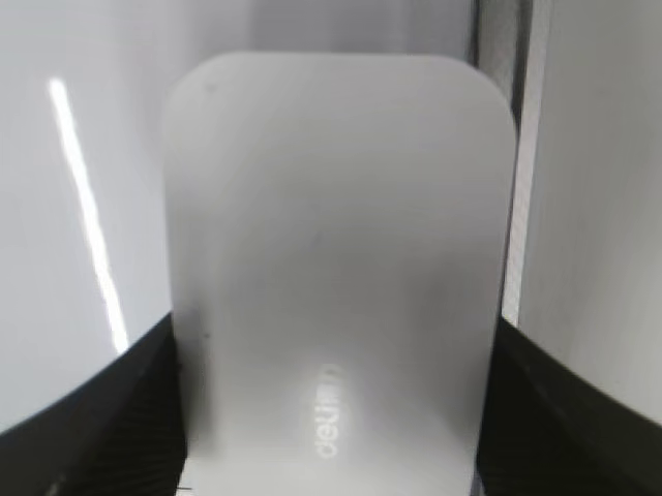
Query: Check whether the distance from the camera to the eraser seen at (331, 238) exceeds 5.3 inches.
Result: No
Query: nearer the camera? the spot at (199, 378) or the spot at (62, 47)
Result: The spot at (199, 378)
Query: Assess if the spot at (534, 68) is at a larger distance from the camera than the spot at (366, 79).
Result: Yes
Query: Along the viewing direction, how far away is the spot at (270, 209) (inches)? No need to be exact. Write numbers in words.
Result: Three inches
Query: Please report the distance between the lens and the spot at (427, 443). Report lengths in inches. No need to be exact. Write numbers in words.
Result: Four inches
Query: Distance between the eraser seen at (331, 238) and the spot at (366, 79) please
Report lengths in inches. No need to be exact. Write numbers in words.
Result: One inch
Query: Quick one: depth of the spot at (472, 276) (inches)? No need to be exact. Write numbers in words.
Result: Four inches
